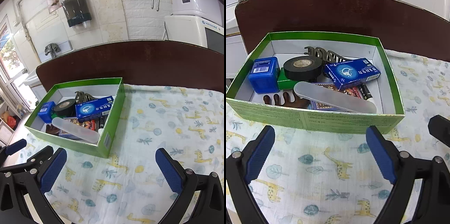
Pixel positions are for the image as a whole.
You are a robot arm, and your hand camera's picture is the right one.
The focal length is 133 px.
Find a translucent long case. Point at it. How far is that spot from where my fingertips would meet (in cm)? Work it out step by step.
Where the fingertips would meet: at (321, 127), depth ≈ 13.1 cm
Translucent long case: at (334, 99), depth ≈ 20.1 cm
Ahead = object depth − fingertip depth = 20.1 − 13.1 = 7.0 cm
Right of the fingertips ≈ 2.0 cm
Down from the fingertips ≈ -2.3 cm
Straight-line distance = √(ahead² + right² + down²) = √(7.0² + 2.0² + (-2.3)²) = 7.6 cm
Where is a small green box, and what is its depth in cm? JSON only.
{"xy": [284, 83], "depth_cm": 25.1}
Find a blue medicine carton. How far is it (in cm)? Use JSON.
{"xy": [352, 72], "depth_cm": 25.6}
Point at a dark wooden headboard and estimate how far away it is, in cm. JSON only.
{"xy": [354, 13], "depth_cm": 28.4}
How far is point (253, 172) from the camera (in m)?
0.062
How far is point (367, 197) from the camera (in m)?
0.138
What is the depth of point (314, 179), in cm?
16.0
